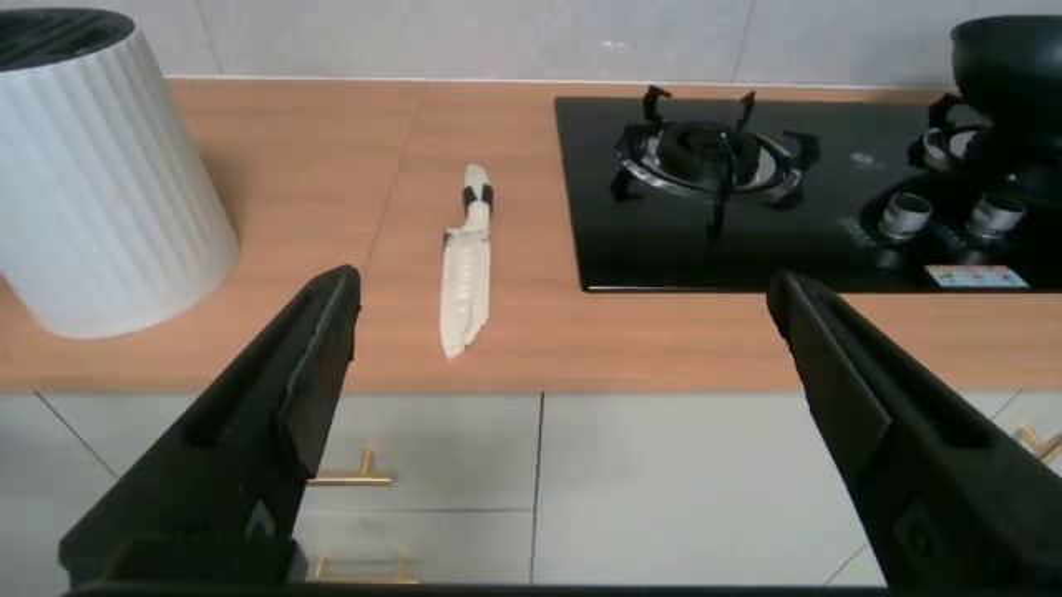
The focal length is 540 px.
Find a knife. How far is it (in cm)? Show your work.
Location: (465, 266)
Endpoints: (443, 261), (490, 263)
Apparent size = sqrt((490 - 443)^2 + (263 - 261)^2) = 47 px
Actual size: about 4.0 cm
Distance = focal length * actual size / apparent size = 540 * 4.0 / 47 = 46.0 cm
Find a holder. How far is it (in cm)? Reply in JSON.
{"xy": [100, 166], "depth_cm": 34.5}
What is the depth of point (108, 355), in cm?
39.2
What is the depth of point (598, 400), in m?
0.434
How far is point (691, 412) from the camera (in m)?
0.446
